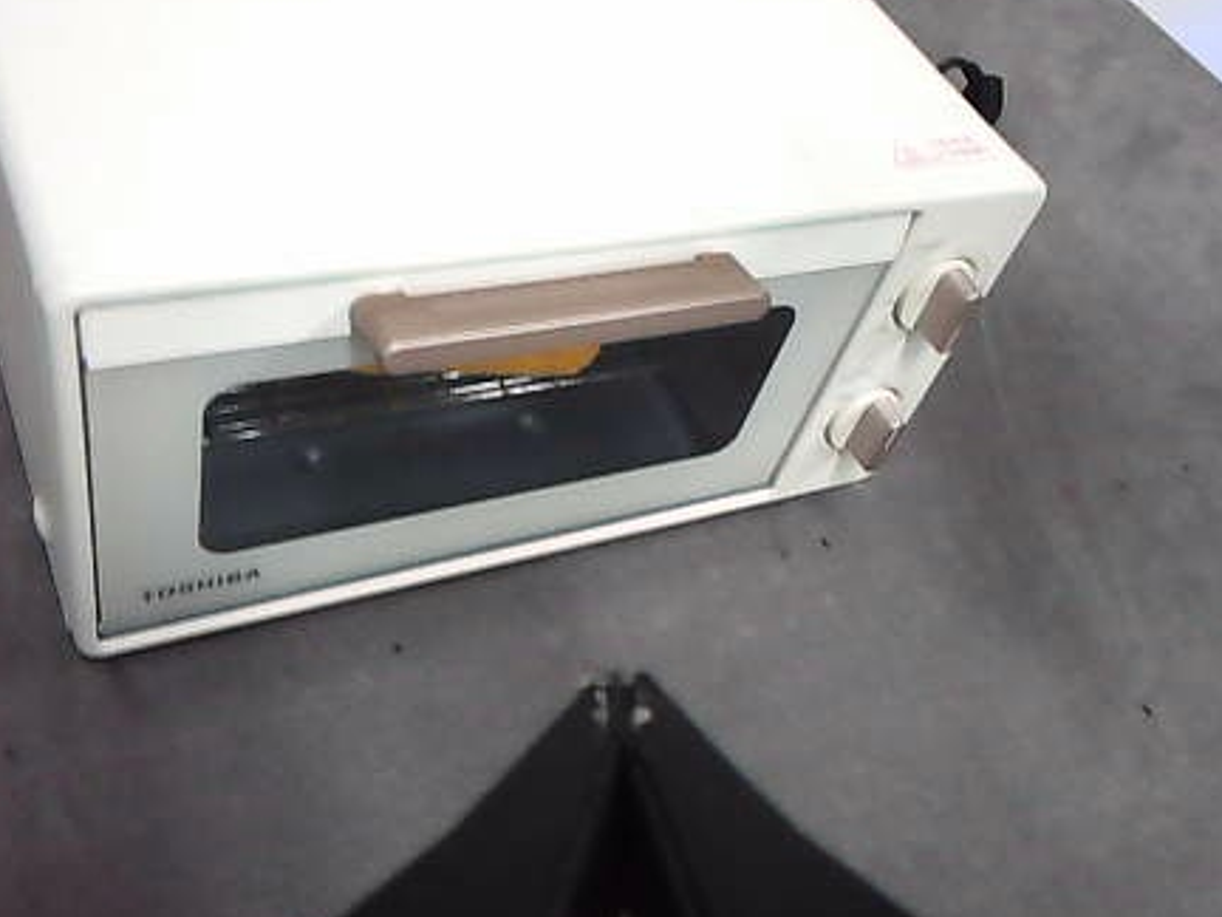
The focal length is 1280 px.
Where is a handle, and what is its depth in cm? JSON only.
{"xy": [445, 329], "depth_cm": 37.0}
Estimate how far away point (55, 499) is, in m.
0.423
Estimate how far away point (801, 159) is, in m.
0.456
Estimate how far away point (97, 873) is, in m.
0.436
